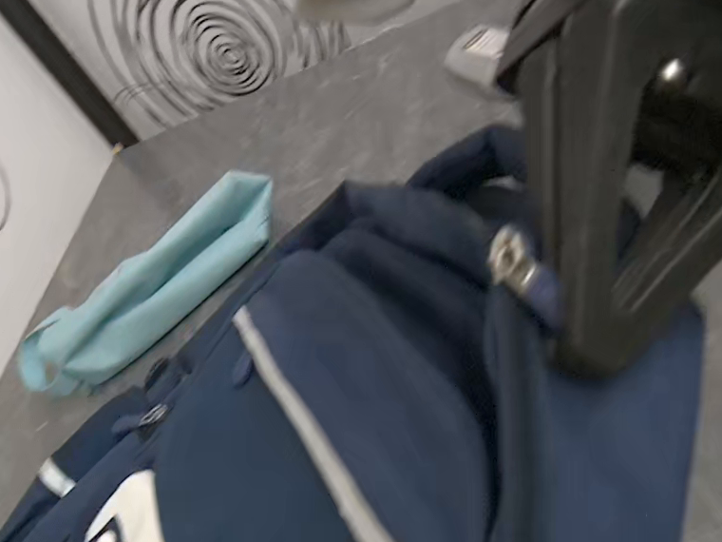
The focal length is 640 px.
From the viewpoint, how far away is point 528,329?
0.17 metres

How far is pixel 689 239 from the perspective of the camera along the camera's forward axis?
167 mm

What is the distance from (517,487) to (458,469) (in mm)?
37

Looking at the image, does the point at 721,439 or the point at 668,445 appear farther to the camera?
the point at 721,439

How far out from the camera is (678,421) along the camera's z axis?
0.581 ft

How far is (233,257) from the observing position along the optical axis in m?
0.54

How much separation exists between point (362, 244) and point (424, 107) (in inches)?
12.72

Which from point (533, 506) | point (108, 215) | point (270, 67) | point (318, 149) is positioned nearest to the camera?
point (533, 506)

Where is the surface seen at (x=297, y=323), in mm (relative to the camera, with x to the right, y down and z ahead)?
(-30, 24, 287)

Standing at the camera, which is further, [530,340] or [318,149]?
[318,149]

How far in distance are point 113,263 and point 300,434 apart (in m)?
0.48

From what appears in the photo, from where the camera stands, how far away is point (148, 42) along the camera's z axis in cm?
82.6

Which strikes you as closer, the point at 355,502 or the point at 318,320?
the point at 355,502

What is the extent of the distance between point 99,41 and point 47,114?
11.0 centimetres

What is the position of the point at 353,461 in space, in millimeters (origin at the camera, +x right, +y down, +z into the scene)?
(-3, 68, 233)

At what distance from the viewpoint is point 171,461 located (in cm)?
33.6

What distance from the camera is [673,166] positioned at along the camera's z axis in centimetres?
18.7

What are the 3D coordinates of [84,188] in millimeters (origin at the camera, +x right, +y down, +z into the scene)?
(-376, -100, 855)

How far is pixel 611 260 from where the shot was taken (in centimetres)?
16.2

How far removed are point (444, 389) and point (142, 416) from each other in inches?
10.22

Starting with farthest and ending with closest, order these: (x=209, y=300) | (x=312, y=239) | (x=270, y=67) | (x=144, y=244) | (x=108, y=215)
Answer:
1. (x=270, y=67)
2. (x=108, y=215)
3. (x=144, y=244)
4. (x=209, y=300)
5. (x=312, y=239)

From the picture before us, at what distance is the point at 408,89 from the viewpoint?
60.6 centimetres

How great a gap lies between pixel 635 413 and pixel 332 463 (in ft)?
0.37
